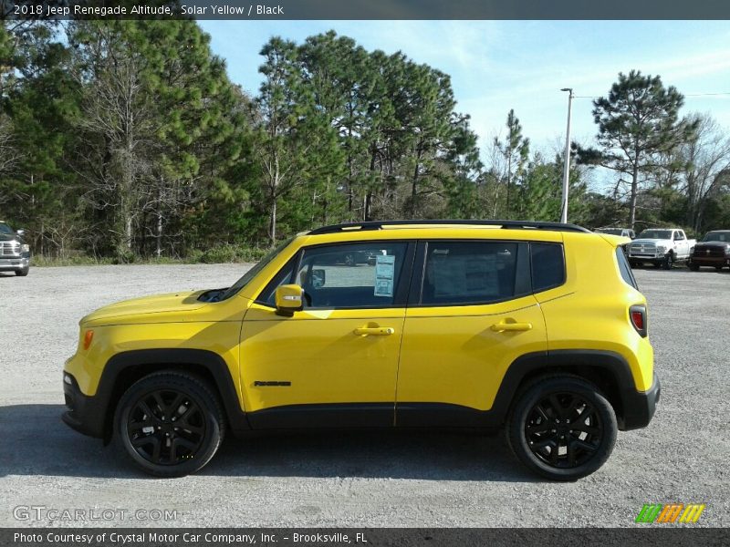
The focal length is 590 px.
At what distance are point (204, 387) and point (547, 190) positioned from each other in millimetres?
40058

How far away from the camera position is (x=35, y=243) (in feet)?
102

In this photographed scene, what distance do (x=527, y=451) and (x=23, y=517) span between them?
3192mm

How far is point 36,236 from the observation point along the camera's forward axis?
30750 millimetres

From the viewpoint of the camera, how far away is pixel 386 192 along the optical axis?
45.8 meters

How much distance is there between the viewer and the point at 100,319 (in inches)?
167

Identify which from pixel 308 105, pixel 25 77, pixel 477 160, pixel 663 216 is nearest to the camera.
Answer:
pixel 25 77

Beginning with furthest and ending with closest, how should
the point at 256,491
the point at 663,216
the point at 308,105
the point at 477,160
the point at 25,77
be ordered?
the point at 663,216 → the point at 477,160 → the point at 308,105 → the point at 25,77 → the point at 256,491

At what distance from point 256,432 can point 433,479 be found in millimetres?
1270

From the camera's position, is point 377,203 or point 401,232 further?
point 377,203

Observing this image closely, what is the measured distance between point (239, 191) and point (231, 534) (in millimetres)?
30953

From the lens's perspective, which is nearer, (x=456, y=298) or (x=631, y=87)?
(x=456, y=298)

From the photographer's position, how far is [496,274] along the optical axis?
4211 mm

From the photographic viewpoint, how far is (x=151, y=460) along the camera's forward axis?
13.5 ft

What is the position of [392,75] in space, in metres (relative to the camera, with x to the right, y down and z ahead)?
(2.07, -14.75, 44.19)

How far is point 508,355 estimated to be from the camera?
13.2ft

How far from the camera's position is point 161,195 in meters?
32.3

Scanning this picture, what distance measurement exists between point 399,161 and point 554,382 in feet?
141

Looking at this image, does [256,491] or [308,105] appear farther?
[308,105]

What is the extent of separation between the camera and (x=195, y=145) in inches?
1266

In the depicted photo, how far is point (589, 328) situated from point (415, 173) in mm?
41747

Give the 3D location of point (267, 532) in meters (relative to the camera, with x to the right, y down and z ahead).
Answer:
(-0.55, 1.46, 3.36)

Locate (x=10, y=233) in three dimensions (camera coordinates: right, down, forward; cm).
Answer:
(-1177, -132, 1973)
